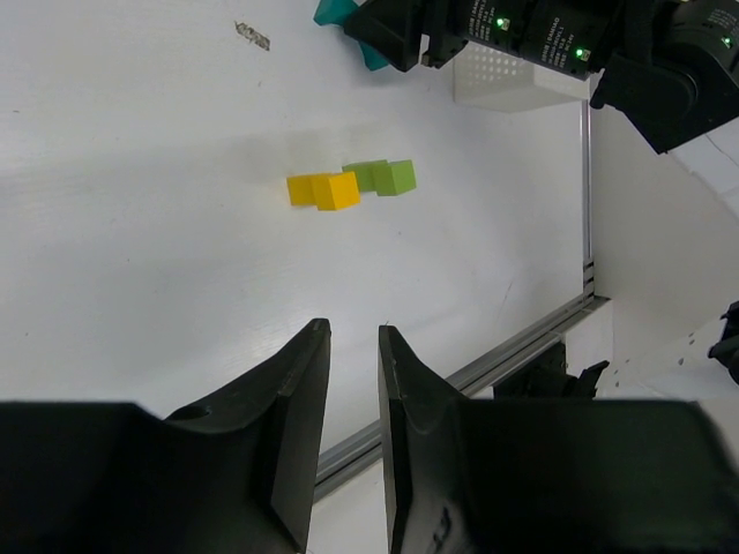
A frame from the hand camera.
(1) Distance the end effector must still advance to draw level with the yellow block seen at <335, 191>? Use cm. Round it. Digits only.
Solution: 19
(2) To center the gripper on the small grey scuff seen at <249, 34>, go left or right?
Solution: left
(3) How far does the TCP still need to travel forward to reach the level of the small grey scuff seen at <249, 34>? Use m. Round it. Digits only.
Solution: 0.30
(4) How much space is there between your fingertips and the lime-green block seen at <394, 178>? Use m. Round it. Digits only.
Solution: 0.25
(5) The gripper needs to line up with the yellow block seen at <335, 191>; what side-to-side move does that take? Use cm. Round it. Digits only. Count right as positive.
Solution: -2
